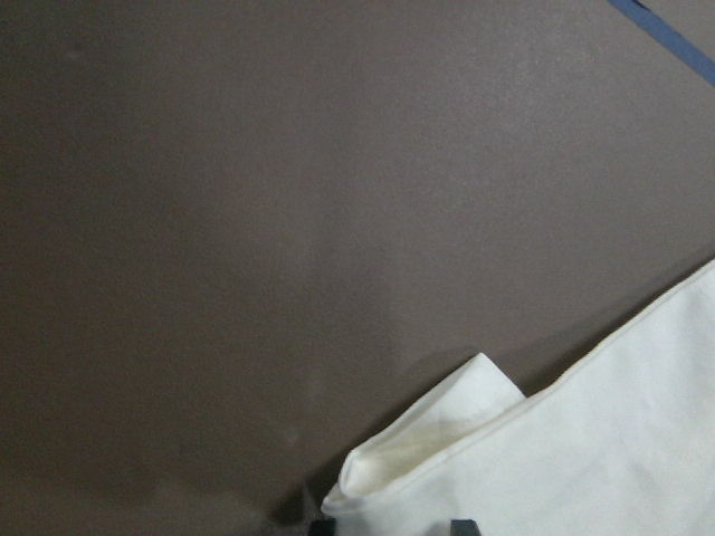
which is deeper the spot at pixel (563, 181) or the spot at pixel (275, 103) That's the spot at pixel (563, 181).
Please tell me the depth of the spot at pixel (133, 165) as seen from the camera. Somewhere near 156 millimeters.
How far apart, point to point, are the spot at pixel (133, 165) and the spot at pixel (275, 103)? Looks like 48 millimeters.
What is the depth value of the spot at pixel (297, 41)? It's about 172 millimeters away.
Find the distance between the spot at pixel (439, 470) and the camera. Estimated at 173 millimeters.
